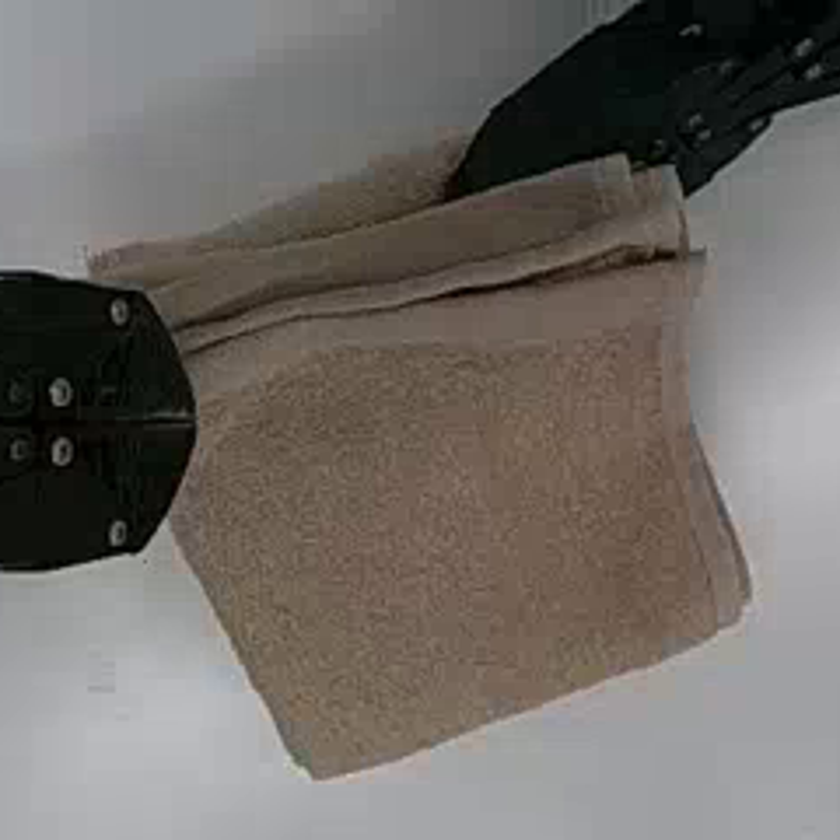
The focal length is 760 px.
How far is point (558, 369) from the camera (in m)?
0.238
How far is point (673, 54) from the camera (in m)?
0.183
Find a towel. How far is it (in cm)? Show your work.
Pixel: (449, 523)
Endpoints: (367, 169), (534, 703)
Size in the image = sqrt((534 - 367)^2 + (703 - 169)^2) = 560 px
Physical size ≈ 19.4 cm
Distance from the camera = focal length * physical size / size in the image = 760 * 19.4 / 560 = 26.3 cm
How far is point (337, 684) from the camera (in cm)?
26.1
